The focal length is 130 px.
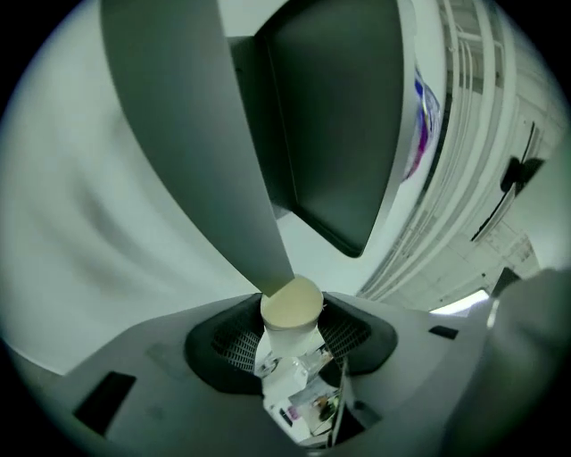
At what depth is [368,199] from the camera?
6.2 centimetres

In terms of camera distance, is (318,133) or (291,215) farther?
(291,215)

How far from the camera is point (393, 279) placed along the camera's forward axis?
1917 millimetres

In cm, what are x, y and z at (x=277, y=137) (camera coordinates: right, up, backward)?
(-0.9, 7.4, -10.0)

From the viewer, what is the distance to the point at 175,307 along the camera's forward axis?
13.1cm

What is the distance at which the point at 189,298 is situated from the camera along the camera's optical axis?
5.45 inches

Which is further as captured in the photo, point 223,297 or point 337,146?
point 223,297

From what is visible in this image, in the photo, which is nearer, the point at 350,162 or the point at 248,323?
the point at 350,162

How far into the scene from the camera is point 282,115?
8.8cm

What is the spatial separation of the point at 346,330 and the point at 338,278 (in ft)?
1.611

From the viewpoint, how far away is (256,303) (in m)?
0.096

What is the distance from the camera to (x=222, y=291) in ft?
0.546

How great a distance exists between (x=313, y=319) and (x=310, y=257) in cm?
17.3

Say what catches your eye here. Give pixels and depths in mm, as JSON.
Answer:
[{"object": "holder", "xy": [330, 117], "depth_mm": 56}]

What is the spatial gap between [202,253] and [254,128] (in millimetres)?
123

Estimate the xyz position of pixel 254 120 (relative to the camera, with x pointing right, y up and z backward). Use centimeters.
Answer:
(-2.5, 7.9, -8.3)

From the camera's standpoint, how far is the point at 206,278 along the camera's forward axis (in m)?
0.140

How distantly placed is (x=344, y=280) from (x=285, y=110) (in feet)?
2.314
